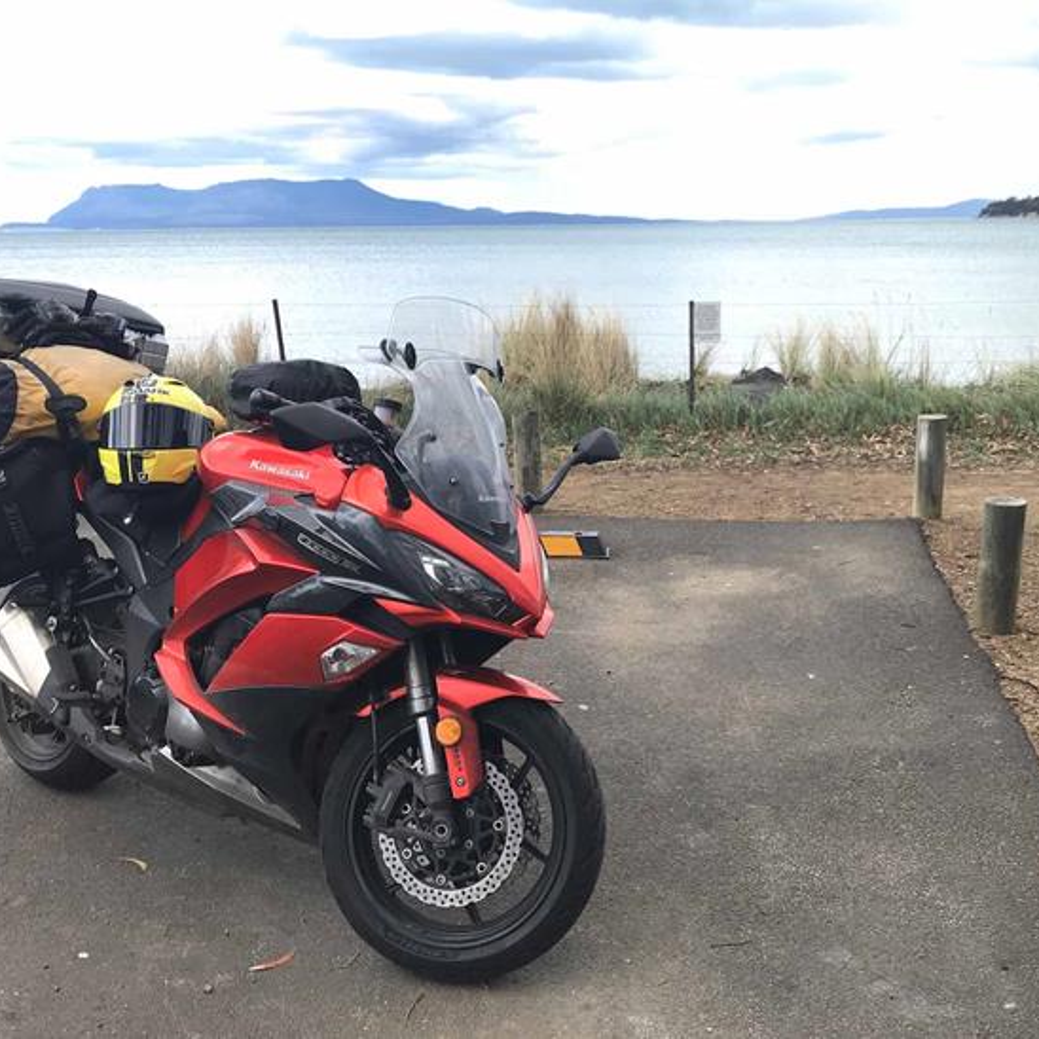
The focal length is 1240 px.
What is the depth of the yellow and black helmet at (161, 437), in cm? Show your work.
Edge pixels: (99, 427), (224, 427)
Real span ≈ 32.0 cm
Span in pixels = 224 - 99 = 125 px
Distance from the camera = focal length * real span / span in pixels = 1240 * 32.0 / 125 = 317.4 cm
